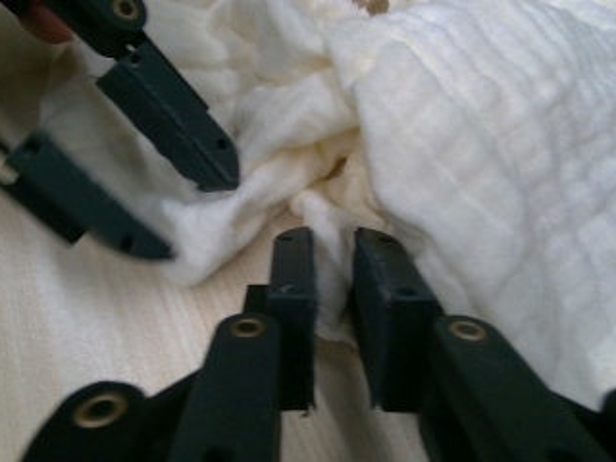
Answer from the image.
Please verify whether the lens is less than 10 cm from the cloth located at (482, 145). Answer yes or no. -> yes
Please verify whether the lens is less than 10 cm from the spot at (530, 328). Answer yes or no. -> yes
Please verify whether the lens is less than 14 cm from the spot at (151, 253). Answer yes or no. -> yes
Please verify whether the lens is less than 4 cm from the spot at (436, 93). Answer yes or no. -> no
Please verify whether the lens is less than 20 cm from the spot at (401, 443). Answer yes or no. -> yes
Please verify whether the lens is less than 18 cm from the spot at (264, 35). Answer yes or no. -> yes
